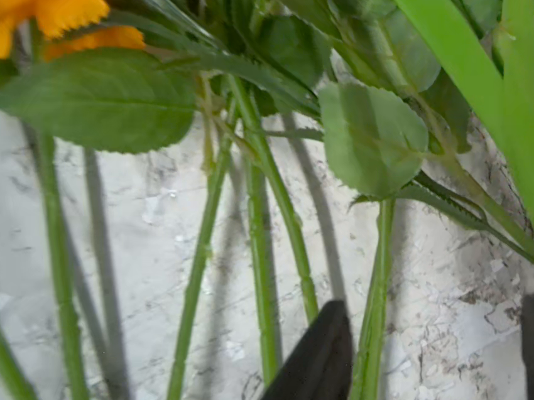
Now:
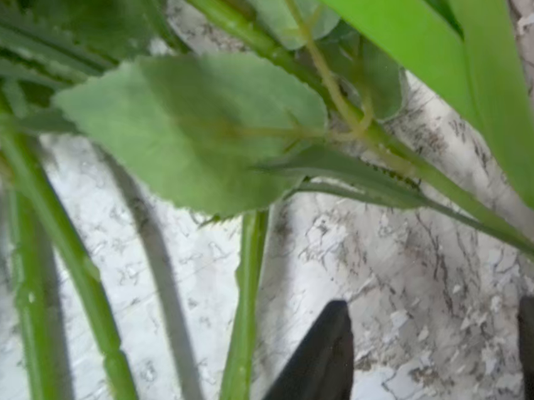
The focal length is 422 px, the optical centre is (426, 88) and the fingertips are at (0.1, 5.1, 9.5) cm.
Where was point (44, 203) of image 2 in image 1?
[269, 171]
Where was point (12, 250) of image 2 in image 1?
[249, 191]
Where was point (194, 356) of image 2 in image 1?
[352, 276]
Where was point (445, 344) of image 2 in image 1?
[533, 291]
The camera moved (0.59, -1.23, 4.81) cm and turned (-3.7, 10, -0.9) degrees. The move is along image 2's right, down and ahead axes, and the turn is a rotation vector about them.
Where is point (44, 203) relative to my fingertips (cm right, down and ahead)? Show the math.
Same point in image 1: (269, 171)
Lens distortion: small
With the camera's turn undone = (269, 171) rotated by (3.7, -10, 0.9) degrees = (179, 146)
Parallax in x = 179 - 44 = 135 px
Pixels from centre = 179 - 426 = -247 px
Depth = (focal length * move right - pixels from centre * move ahead) / parallax = (422 * 0.59 - (-247) * 4.81) / 135 = (248.98 - (-1188.07)) / 135 = 1437.05 / 135 = 10.6 cm
Right of the camera ~ -9.6 cm
Down from the camera ~ 2.7 cm
Offset = (right, down, depth) - fingertips = (-9.6, 2.7, 10.6) - (0.1, 5.1, 9.5) = (-9.7, -2.4, 1.1) cm
Between the fingers? no
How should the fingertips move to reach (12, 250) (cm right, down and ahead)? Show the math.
Same point in image 1: (249, 191)
Lens distortion: small
With the camera's turn undone = (249, 191) rotated by (3.7, -10, 0.9) degrees = (156, 167)
Parallax in x = 156 - 12 = 144 px
Pixels from centre = 156 - 426 = -270 px
Depth = (focal length * move right - pixels from centre * move ahead) / parallax = (422 * 0.59 - (-270) * 4.81) / 144 = (248.98 - (-1298.7)) / 144 = 1547.68 / 144 = 10.7 cm
Right of the camera ~ -10.6 cm
Down from the camera ~ 3.9 cm
Offset = (right, down, depth) - fingertips = (-10.6, 3.9, 10.7) - (0.1, 5.1, 9.5) = (-10.7, -1.2, 1.2) cm
Between the fingers? no
